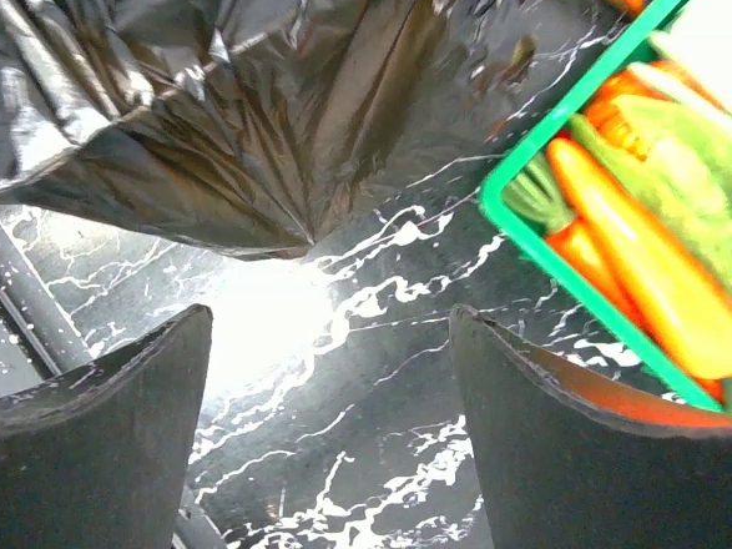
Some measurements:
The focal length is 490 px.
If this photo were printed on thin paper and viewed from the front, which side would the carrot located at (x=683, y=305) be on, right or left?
Right.
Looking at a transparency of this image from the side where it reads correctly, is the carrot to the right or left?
Right.
